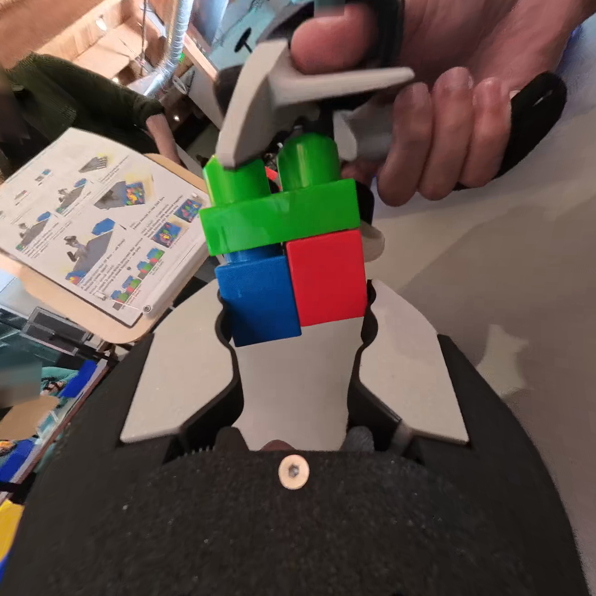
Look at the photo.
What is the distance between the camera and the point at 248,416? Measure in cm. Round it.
29 cm

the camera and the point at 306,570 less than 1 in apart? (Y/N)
N

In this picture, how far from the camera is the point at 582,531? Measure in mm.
99 mm

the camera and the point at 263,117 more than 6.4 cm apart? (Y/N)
Y

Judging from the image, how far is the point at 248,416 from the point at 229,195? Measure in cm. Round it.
26 cm

